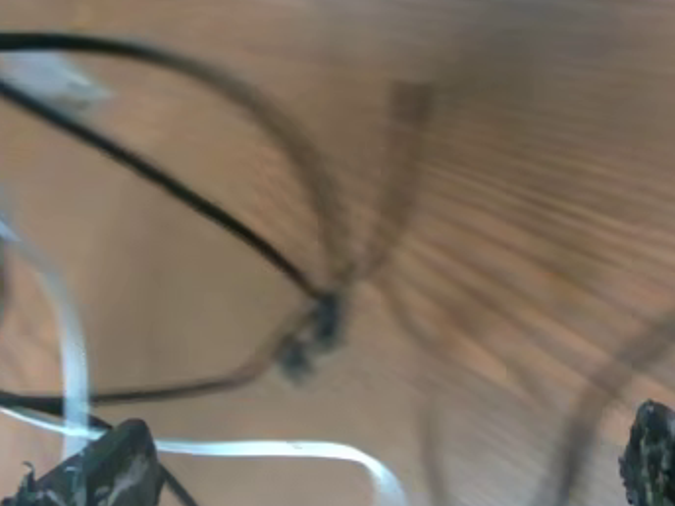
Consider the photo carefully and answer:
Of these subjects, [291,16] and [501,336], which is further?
[291,16]

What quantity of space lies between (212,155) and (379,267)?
233mm

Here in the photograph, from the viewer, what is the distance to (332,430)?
353mm

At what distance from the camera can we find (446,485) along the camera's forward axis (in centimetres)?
29.3

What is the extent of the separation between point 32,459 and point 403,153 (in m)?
0.454

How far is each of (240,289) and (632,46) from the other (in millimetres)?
290

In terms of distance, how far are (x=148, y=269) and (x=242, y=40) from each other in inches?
8.56

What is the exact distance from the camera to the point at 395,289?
0.352 metres

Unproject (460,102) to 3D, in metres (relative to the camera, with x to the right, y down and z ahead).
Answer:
(0.071, -0.086, 0.362)

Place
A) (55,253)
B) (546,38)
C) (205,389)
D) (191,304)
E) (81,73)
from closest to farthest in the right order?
(546,38), (205,389), (191,304), (55,253), (81,73)

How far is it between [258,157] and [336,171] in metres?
0.095

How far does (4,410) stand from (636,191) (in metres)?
0.642

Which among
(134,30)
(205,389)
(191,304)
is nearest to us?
(205,389)

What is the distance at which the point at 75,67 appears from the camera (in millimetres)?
865

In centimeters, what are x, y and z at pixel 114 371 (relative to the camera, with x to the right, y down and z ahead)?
(-18.3, 9.8, 53.8)

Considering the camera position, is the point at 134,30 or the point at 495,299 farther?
the point at 134,30

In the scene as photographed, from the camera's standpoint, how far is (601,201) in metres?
0.282

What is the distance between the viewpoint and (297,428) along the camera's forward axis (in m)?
0.372

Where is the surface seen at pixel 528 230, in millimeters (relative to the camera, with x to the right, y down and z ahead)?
(93, -11, 304)

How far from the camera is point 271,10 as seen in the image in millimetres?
548

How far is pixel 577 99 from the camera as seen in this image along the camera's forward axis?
12.10 inches

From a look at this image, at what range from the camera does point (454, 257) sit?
331mm

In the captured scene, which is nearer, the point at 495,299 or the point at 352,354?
the point at 495,299
